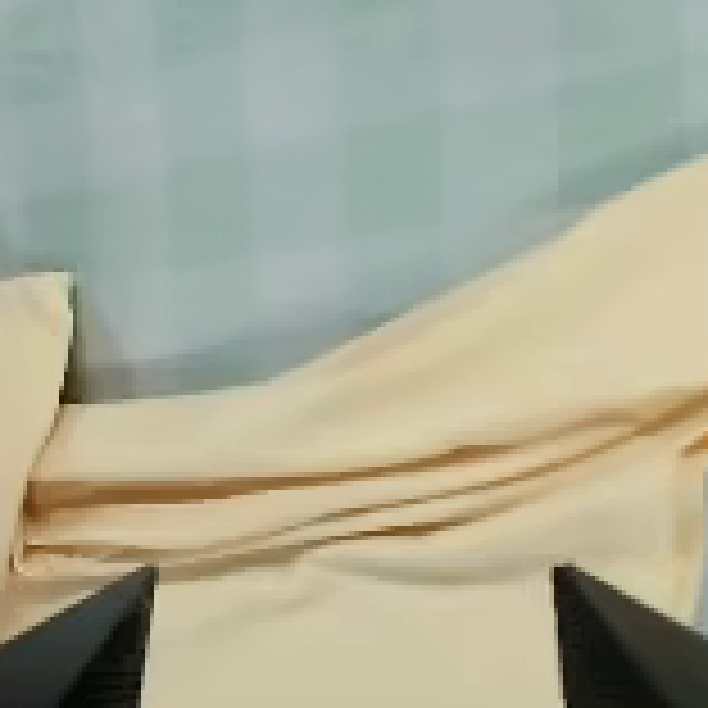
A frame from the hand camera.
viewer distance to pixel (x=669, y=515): 0.314 metres.
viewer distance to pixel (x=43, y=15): 0.429 metres.
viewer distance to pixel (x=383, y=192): 0.355 metres.
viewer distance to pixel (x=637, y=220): 0.316 metres.
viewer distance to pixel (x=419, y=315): 0.350 metres.
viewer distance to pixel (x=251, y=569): 0.386 metres.
